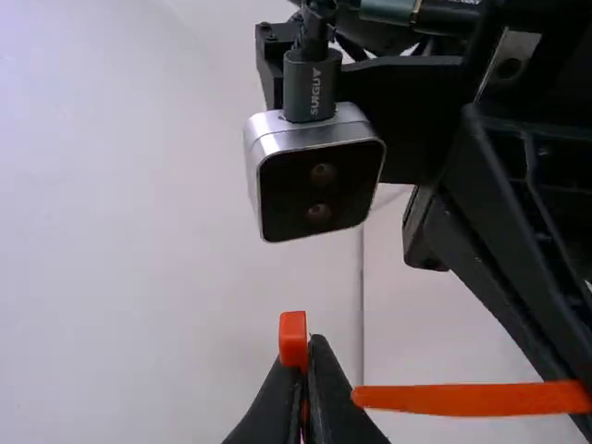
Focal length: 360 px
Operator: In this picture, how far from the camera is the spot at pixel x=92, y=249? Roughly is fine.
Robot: ~40 cm
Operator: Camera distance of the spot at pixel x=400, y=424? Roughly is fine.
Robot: ~50 cm
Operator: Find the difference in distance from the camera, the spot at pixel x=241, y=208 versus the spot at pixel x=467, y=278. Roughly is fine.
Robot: ~53 cm
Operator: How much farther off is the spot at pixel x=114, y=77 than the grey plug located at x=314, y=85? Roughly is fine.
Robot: ~46 cm
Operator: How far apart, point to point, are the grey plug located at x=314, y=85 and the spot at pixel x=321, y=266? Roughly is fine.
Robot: ~64 cm
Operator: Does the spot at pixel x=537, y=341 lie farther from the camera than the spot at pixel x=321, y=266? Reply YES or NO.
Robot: NO
